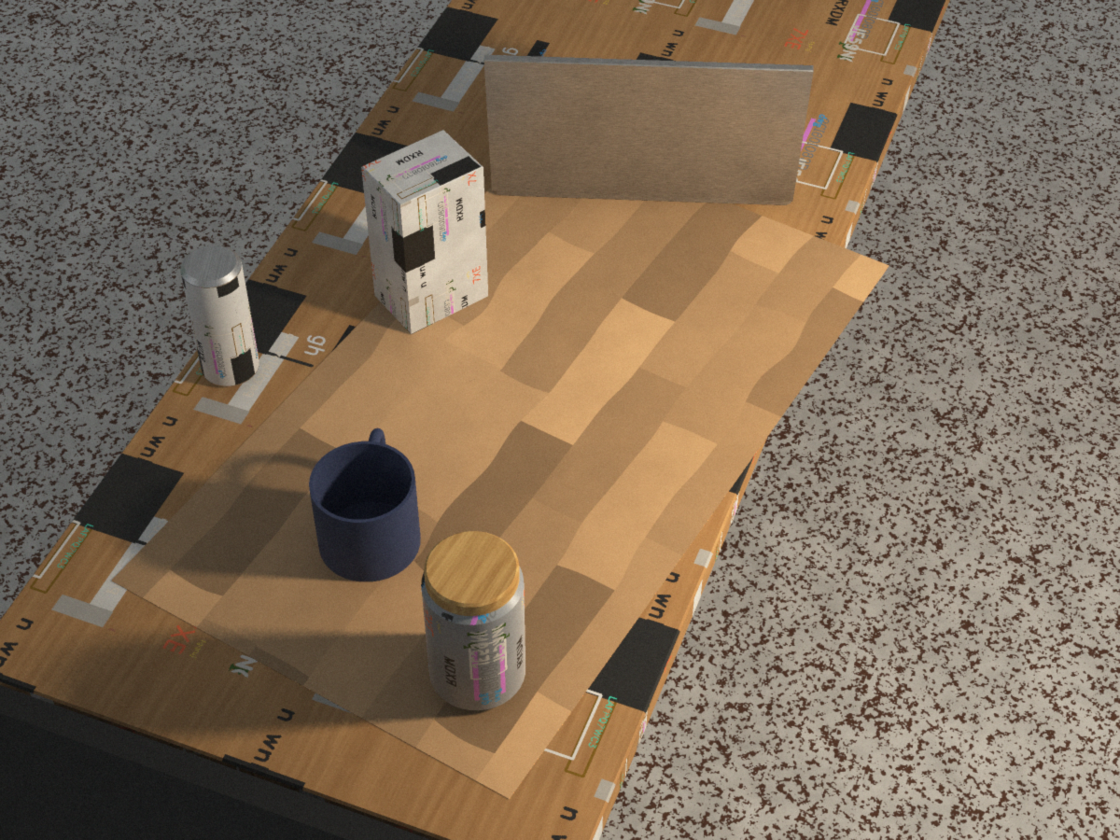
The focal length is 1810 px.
**Question:** How wide is the box at <427, 231>, so I know how far to open the claw? Roughly is fine.
**Answer:** It's about 0.1 m across.

**Question:** What's your best estimate of how long the box at <427, 231> is? Roughly is fine.
**Answer:** 0.2 m.

**Question:** Give an estimate of the distance between the jar at <474, 620> and the box at <427, 231>. Roughly is fine.
**Answer:** Best guess: 0.4 m.

